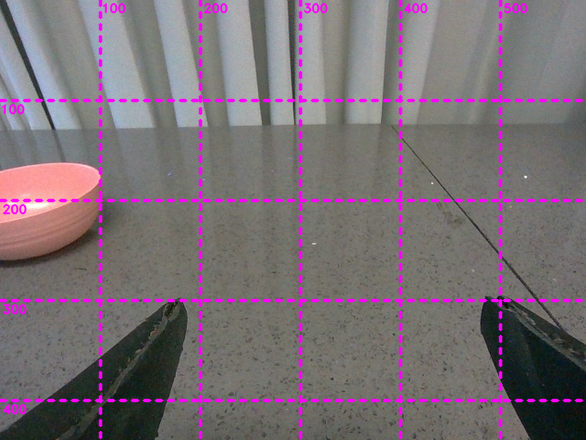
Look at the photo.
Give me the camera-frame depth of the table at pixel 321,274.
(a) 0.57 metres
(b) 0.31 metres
(b)

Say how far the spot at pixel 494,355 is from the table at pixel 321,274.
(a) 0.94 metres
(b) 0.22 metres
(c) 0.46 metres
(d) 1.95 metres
(b)

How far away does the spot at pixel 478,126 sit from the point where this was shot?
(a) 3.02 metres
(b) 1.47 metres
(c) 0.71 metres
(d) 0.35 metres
(c)

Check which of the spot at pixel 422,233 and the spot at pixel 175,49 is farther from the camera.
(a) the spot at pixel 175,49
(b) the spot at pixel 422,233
(a)

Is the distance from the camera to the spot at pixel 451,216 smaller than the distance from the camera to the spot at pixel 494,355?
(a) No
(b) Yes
(a)

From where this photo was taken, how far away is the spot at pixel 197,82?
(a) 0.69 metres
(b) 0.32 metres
(a)

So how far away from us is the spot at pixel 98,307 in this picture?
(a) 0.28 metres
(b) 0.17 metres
(a)

